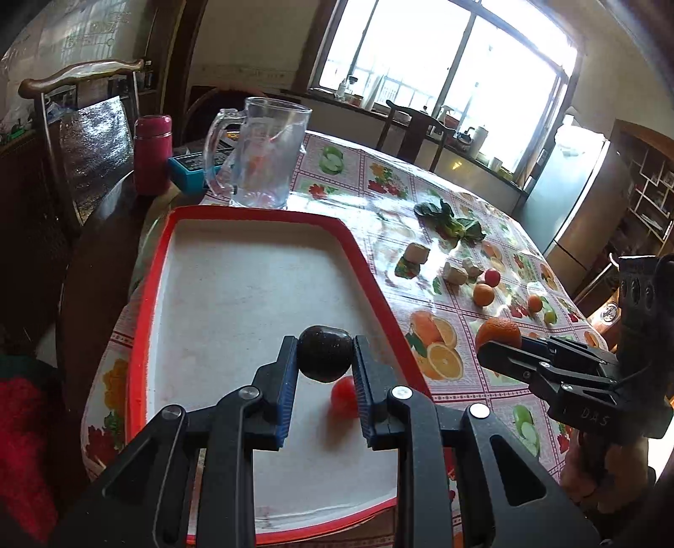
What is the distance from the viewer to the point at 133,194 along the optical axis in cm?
34.3

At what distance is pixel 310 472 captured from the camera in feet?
0.444

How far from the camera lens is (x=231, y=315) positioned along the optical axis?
0.685ft

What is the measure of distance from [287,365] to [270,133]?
0.829ft

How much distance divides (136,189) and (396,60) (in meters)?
1.803

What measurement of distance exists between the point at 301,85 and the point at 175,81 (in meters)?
0.824

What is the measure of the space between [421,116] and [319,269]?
4.845 feet

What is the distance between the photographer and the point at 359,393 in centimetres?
8.7

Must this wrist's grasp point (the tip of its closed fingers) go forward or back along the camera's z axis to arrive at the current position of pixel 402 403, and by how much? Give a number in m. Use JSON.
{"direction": "back", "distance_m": 0.059}

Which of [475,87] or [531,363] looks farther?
[475,87]

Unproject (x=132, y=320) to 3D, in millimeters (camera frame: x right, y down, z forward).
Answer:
(-161, 37, 173)

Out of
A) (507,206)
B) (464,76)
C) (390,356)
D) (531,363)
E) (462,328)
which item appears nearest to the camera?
(531,363)

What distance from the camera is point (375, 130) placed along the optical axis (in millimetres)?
1420

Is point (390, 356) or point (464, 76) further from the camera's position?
point (464, 76)

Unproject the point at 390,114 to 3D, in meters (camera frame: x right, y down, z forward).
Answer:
(0.390, -0.960, 1.278)

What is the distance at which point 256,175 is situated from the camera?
0.286 meters

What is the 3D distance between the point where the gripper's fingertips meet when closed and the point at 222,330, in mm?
105

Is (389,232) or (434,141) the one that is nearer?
(389,232)

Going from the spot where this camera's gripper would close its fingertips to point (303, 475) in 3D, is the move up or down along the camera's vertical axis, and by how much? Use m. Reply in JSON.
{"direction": "down", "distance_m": 0.094}

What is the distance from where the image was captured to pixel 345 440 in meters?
0.158

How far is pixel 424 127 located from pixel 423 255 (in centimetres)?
136.9

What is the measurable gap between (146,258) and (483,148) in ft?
6.712

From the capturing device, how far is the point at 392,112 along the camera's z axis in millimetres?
1269

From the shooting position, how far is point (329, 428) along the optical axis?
0.535 feet

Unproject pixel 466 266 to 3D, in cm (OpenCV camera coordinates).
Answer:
(23.3, -1.7, 37.8)

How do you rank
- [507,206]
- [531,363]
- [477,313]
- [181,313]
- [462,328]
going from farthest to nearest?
[507,206]
[477,313]
[462,328]
[181,313]
[531,363]

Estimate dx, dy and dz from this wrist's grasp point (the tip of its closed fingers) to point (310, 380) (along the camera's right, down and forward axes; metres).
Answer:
(-0.010, 0.044, 0.057)
